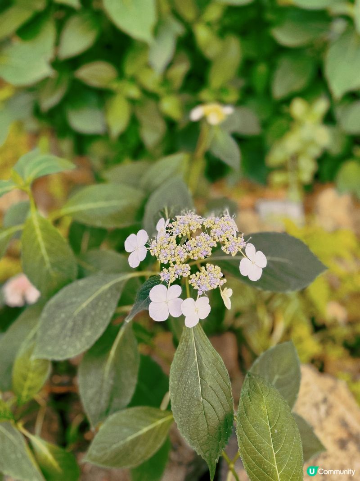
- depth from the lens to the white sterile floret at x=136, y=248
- 36.2cm.
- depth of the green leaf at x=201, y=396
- 36.1cm.
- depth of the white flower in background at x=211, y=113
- 57.2cm.
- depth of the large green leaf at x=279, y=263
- 41.8cm.
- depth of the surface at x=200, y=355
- 36.5cm.
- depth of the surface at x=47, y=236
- 44.2cm.
